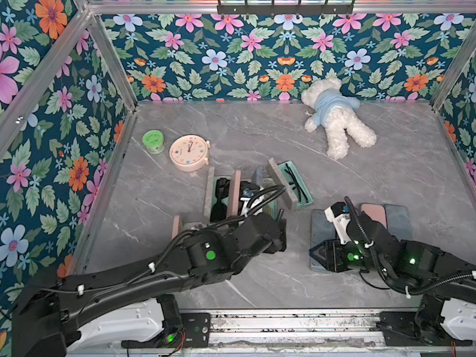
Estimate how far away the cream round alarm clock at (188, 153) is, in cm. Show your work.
True size ≈ 13.1 cm
Endpoints: (168, 153), (208, 153)
Apparent size = 208 − 168 = 40 px
Focal length ≈ 320 px
Depth = focal length × true size / apparent size = 320 × 13.1 / 40 = 104.8 cm
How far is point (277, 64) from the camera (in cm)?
113.7
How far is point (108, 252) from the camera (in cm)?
89.7
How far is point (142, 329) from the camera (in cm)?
59.3
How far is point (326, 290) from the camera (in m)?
0.812
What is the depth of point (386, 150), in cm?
108.3
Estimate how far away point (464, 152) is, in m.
1.113
